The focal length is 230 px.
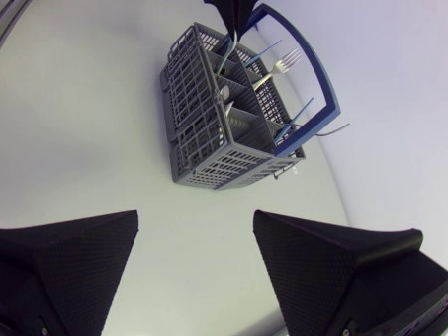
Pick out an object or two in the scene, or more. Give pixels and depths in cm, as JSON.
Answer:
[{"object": "basket", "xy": [208, 139], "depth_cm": 23.6}]

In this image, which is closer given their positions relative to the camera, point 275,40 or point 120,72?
point 120,72

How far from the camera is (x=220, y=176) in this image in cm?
28.5

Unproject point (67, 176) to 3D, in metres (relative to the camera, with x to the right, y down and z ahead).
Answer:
(-0.168, 0.011, 0.201)

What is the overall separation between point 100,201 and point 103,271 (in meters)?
0.17

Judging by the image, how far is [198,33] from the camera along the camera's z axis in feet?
0.90

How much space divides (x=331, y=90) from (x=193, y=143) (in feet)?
0.54

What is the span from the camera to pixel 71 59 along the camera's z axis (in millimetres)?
252

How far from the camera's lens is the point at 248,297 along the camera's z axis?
0.29 meters

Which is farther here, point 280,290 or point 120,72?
point 120,72

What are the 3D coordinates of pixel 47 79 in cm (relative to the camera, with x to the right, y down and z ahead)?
(-23.6, -11.9, 21.6)

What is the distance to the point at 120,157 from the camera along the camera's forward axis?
25.5 cm

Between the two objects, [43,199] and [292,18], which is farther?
[292,18]

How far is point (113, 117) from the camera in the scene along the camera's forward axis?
0.27 metres

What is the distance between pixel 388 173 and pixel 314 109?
356 millimetres

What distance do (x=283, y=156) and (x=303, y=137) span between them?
0.121 feet

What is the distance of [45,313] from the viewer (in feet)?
0.11

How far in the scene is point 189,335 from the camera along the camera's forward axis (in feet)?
0.70
